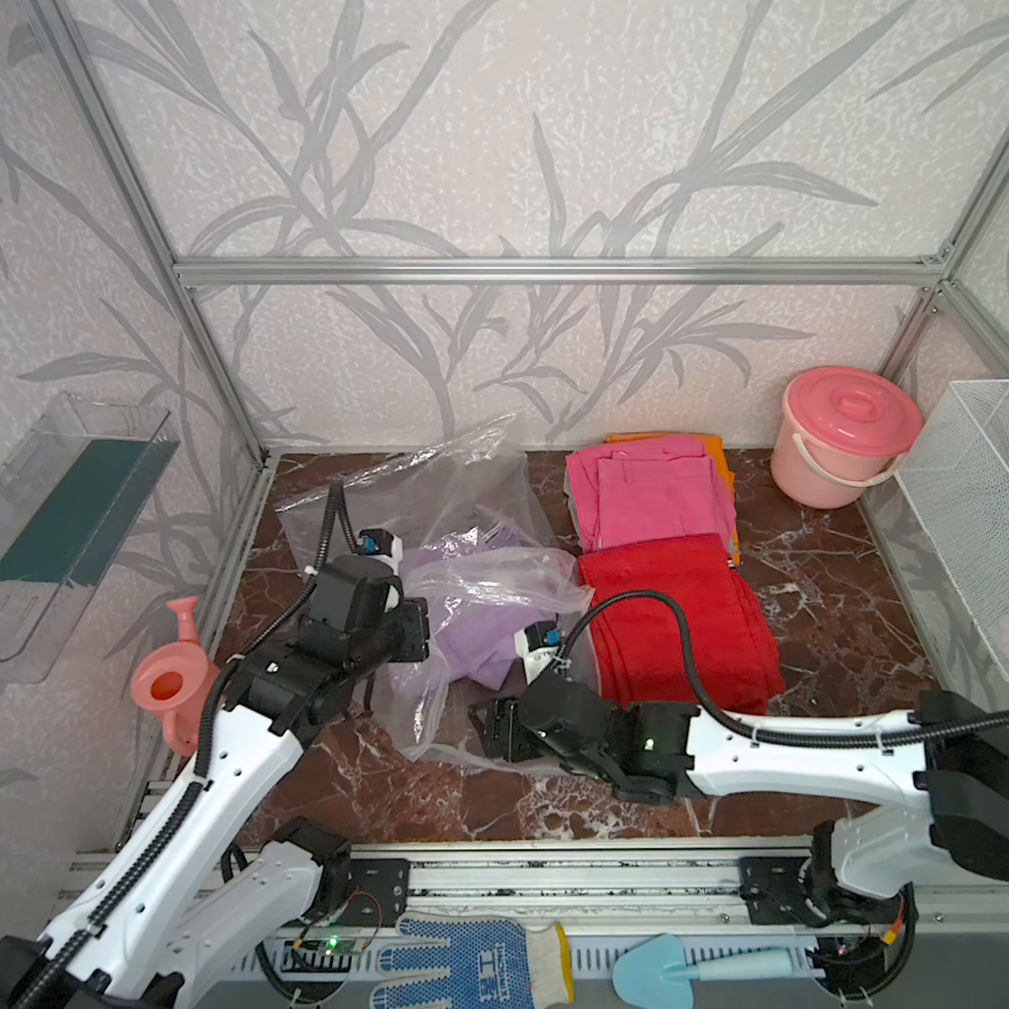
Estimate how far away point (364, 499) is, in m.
1.159
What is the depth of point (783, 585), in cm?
103.6
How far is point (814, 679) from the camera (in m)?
0.932
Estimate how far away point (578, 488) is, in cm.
107.5
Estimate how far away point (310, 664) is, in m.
0.526
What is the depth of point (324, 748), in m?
0.865
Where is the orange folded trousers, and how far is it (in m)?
(721, 462), 1.146 m
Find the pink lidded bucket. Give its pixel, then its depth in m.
(824, 461), 1.026 m
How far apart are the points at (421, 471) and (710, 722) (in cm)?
75.1
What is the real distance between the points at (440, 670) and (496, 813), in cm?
22.4
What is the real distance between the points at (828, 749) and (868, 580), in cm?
67.0
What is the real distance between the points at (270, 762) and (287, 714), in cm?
3.6
